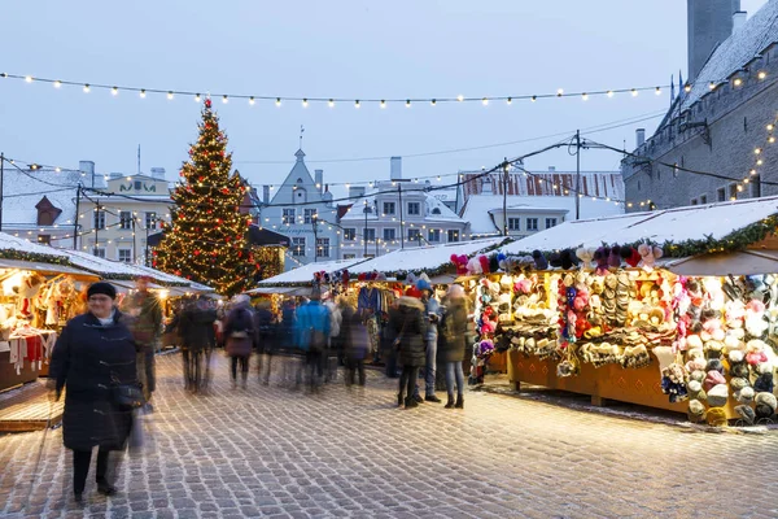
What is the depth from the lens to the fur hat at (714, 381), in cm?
1053.1
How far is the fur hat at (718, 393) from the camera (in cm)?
1046.1
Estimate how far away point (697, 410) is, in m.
10.633
